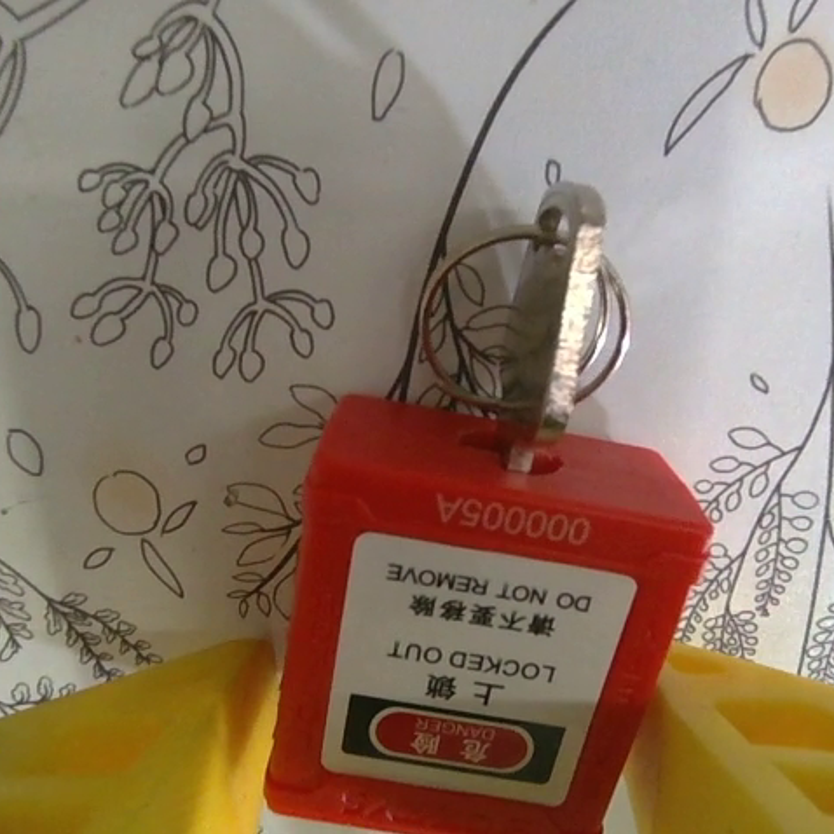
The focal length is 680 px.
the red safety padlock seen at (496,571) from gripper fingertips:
1.4 in
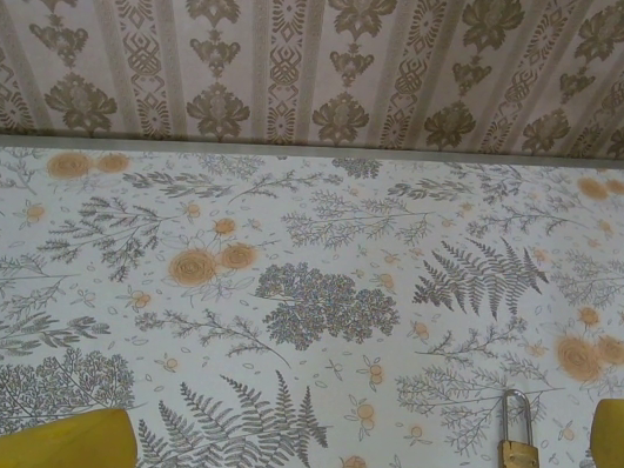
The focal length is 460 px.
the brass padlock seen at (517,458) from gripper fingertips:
12.1 in
